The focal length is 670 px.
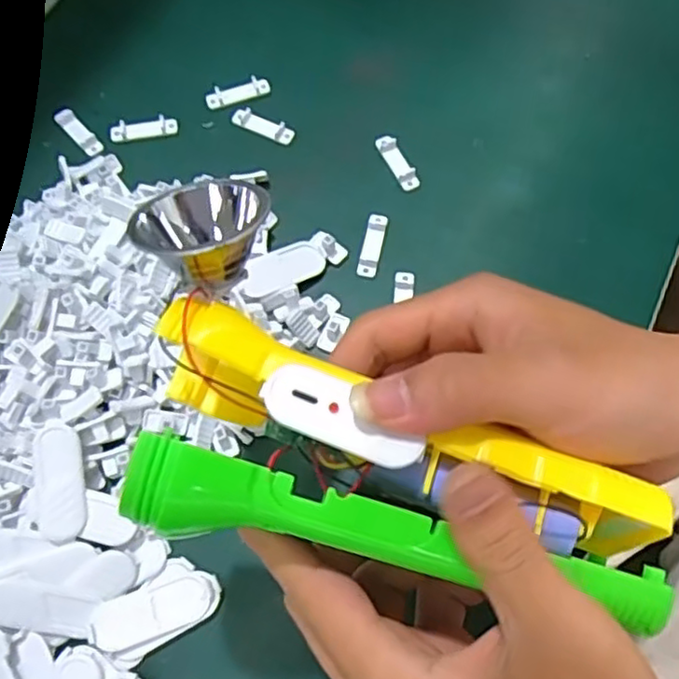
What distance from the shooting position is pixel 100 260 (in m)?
0.332

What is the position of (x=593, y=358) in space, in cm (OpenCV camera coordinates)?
(7.5, 0.6, 20.0)

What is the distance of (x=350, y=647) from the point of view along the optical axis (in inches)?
7.40

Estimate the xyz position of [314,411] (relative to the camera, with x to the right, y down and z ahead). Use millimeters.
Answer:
(-7, 21, 195)

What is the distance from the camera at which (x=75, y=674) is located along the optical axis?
0.269m

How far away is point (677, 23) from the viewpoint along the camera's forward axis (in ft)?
1.360

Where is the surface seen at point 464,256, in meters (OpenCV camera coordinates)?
(0.066, -0.043, 0.352)

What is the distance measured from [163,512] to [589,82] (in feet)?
1.162

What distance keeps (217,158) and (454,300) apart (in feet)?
0.660

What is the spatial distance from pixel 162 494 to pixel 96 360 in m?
0.145

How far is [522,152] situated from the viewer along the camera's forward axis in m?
0.378

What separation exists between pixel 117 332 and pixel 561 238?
0.757ft

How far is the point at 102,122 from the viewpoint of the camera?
38.2cm

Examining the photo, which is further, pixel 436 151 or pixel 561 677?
pixel 436 151

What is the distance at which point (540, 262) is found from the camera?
351mm

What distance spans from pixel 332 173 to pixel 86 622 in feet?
0.819

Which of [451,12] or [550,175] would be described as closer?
[550,175]

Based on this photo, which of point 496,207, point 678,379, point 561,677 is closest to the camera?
point 561,677

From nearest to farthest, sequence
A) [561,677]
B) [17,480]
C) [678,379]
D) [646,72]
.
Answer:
[561,677] → [678,379] → [17,480] → [646,72]

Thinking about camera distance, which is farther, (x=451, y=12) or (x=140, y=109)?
(x=451, y=12)

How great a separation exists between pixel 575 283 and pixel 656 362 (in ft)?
0.469

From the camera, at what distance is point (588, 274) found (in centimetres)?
34.5

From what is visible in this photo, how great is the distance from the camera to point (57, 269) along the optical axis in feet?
1.058
